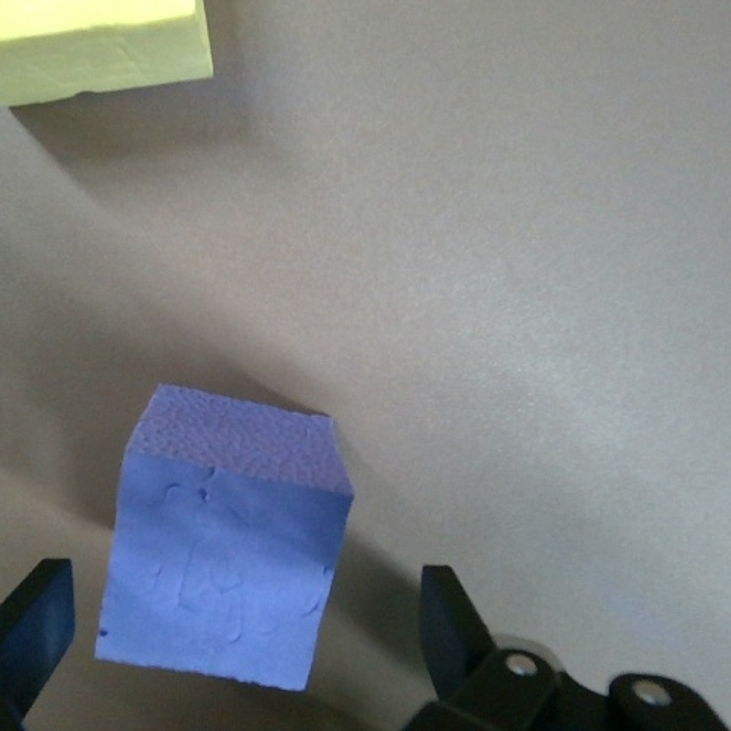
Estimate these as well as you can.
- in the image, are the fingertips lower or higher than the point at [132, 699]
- Higher
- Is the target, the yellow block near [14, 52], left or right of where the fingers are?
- Left
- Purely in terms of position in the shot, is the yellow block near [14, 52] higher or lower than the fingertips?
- Higher
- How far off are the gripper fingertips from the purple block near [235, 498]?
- 3.5 centimetres
